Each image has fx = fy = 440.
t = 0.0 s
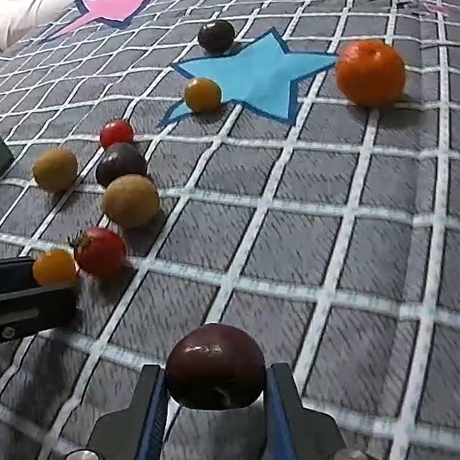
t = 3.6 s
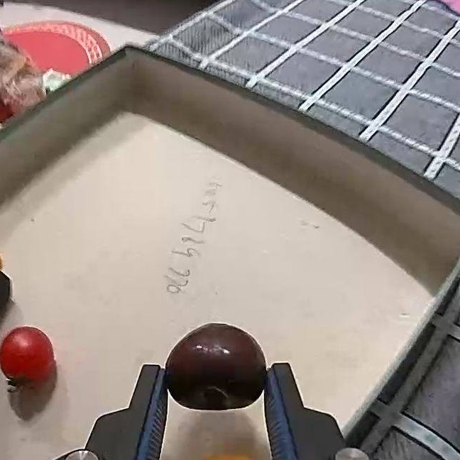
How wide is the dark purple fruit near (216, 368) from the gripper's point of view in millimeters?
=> approx. 28 mm
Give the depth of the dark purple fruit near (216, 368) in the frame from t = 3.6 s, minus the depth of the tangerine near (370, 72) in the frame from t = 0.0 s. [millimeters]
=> -84 mm
